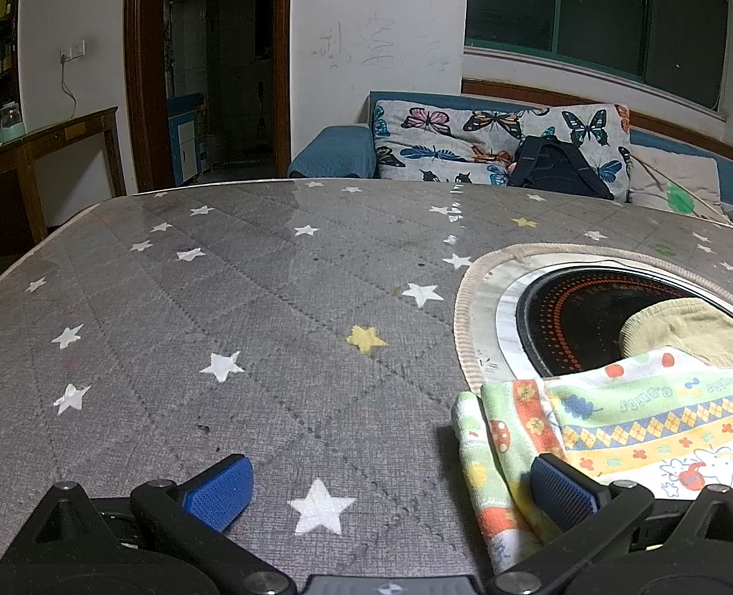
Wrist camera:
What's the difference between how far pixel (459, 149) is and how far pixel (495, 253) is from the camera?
4.3 feet
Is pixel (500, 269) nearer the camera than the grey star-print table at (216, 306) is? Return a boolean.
false
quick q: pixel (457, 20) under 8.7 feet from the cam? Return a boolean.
true
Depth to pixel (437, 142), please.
5.4 feet
